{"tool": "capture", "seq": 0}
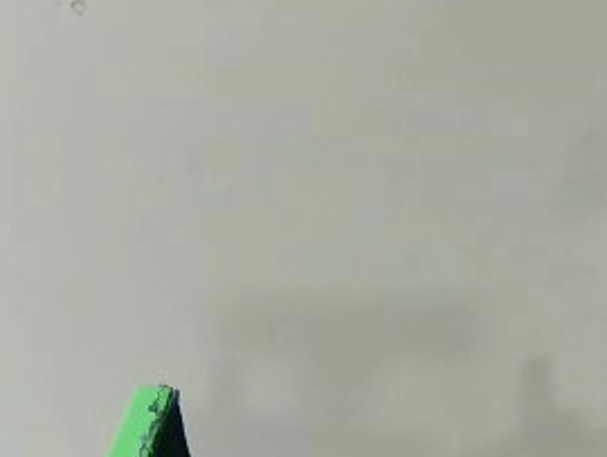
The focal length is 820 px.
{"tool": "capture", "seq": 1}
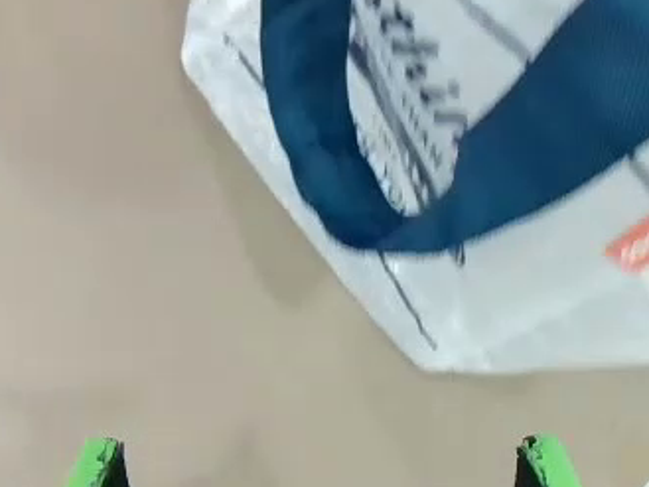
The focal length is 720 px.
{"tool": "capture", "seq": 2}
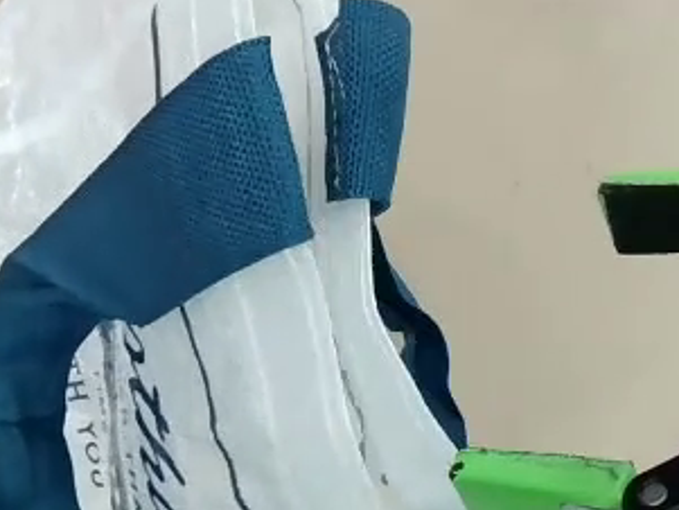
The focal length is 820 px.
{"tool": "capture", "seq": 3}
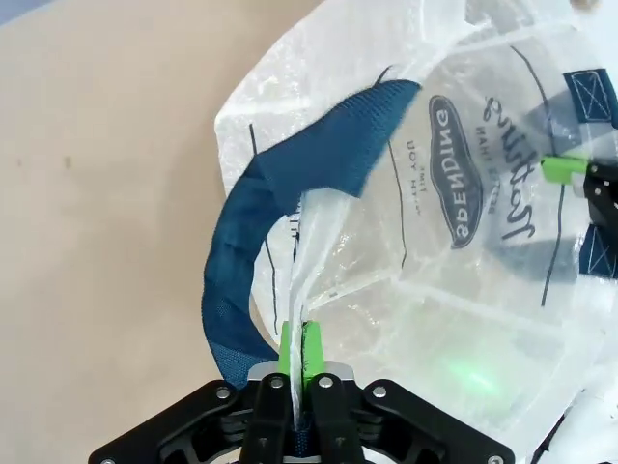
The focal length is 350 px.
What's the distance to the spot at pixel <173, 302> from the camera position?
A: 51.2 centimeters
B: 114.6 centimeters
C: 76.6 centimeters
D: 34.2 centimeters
D
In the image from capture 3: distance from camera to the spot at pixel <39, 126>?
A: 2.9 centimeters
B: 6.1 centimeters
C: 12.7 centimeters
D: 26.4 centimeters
D
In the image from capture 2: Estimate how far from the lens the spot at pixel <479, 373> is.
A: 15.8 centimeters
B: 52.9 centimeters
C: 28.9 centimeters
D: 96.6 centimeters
B
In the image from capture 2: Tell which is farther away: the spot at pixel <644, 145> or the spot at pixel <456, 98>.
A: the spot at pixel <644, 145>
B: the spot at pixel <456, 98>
A
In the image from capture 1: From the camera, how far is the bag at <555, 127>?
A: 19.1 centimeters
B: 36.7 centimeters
A
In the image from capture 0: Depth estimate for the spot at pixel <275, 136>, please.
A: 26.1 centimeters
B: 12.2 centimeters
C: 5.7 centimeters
A
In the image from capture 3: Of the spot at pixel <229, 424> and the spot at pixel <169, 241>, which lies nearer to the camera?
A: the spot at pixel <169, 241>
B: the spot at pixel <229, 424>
B
